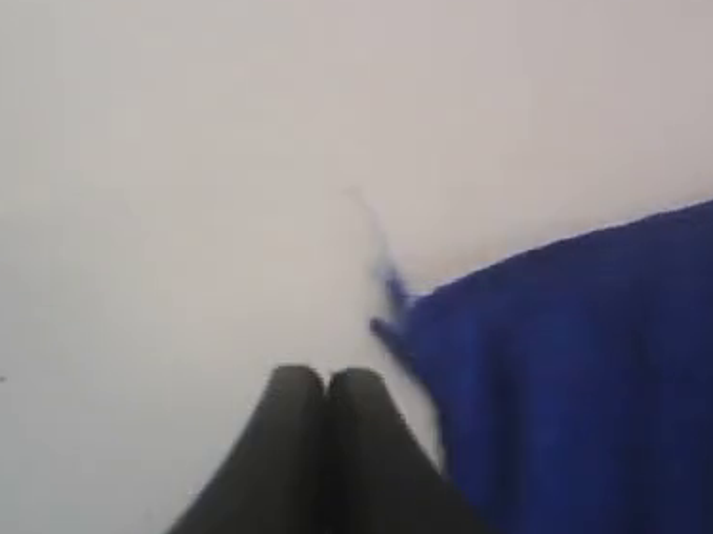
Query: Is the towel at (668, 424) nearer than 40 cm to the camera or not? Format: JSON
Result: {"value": true}
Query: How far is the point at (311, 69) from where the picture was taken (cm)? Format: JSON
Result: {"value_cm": 30.0}
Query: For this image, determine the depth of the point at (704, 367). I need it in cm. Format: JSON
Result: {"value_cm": 23.7}
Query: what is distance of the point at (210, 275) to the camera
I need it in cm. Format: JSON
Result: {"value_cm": 28.2}
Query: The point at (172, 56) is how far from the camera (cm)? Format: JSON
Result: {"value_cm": 31.4}
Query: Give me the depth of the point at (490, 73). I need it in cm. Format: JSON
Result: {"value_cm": 28.5}
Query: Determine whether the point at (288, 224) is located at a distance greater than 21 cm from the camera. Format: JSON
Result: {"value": true}
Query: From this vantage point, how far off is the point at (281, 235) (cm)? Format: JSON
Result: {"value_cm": 28.2}
